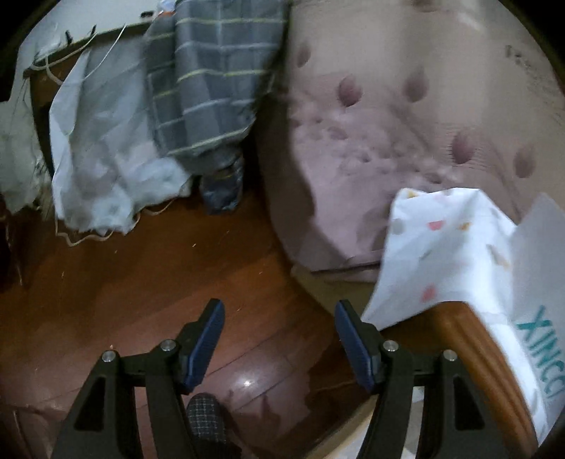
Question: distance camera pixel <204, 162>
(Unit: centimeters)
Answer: Maybe 64 cm.

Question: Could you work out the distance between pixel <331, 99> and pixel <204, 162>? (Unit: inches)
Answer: Around 17 in, point to point.

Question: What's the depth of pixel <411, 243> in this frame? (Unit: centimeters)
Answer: About 37 cm from the camera.

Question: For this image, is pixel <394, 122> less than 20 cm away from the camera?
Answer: no

